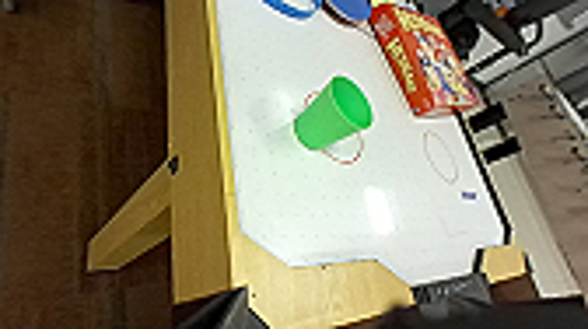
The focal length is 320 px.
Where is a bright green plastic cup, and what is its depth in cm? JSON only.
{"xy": [334, 117], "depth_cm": 39.0}
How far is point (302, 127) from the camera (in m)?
0.433
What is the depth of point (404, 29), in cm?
74.2
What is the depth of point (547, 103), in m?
1.811
